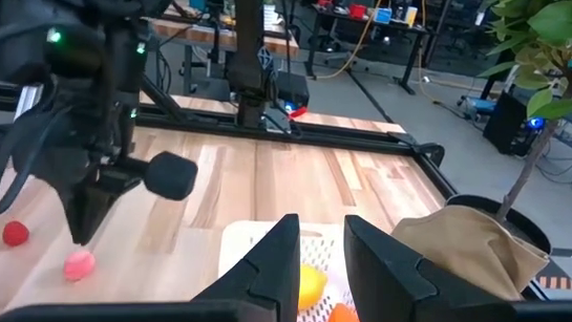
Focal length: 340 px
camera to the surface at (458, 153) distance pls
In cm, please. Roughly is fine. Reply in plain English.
Estimated at 308cm.
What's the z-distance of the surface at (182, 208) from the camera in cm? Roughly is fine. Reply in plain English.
It's about 48cm away.
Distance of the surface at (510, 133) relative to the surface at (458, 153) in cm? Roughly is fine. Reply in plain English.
69cm
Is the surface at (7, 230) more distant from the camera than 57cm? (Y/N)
N
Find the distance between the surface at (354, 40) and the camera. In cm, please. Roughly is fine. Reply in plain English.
Around 451cm.
